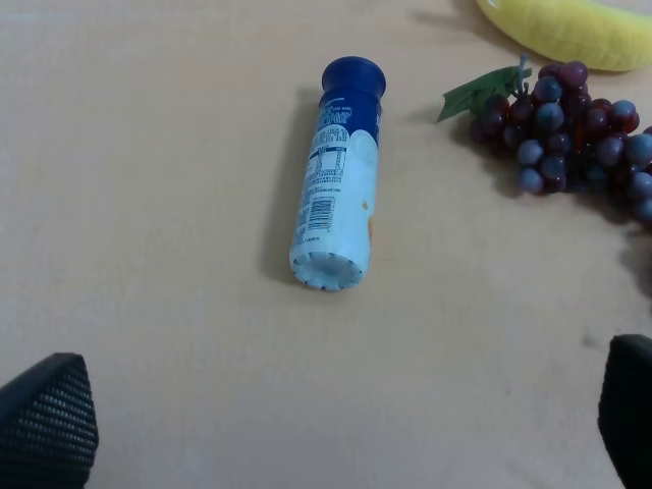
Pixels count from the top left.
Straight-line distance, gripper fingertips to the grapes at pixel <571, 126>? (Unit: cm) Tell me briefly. 36.8 cm from the fingertips.
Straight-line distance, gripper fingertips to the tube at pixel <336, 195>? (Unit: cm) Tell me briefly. 27.2 cm from the fingertips.
